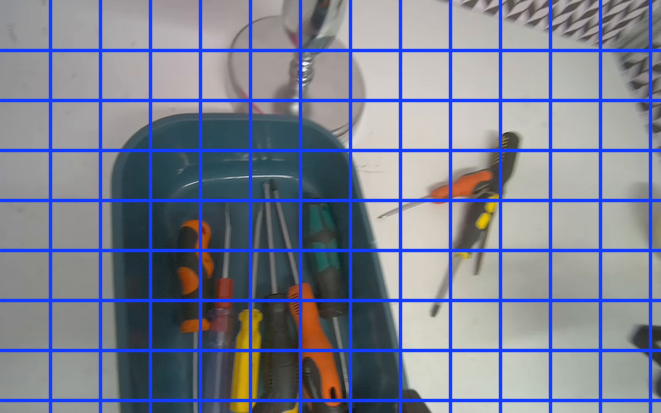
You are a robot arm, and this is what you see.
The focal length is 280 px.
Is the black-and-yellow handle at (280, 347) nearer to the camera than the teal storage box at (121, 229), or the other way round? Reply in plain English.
The nearer to the camera, of the teal storage box at (121, 229) and the black-and-yellow handle at (280, 347), is the teal storage box.
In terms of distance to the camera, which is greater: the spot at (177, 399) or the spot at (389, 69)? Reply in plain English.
Of the spot at (177, 399) and the spot at (389, 69), the more distant from the viewpoint is the spot at (389, 69).
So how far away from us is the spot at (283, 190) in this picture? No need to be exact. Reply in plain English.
The camera sees the spot at (283, 190) at a depth of 11 inches.
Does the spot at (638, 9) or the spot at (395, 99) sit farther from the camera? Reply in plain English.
Of the spot at (638, 9) and the spot at (395, 99), the camera is farther from the spot at (638, 9).
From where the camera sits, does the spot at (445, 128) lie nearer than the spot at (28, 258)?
No
